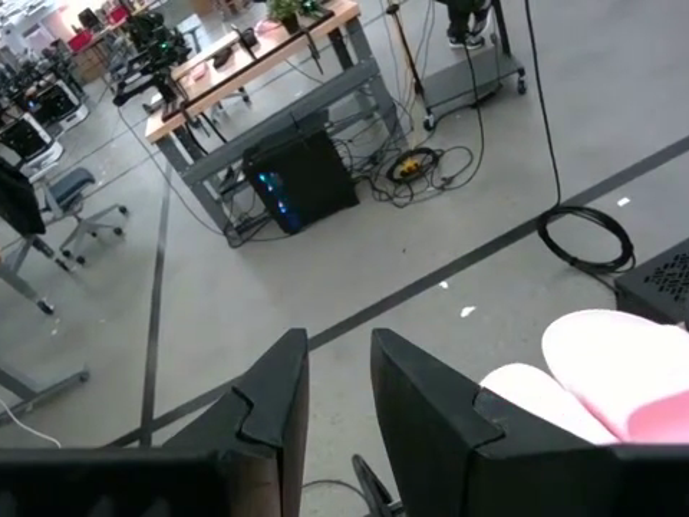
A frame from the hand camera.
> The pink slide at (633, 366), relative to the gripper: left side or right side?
Easy: right.
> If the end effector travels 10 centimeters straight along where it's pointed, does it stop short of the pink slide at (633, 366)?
yes
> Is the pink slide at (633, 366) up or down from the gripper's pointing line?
It's down in the gripper's frame.
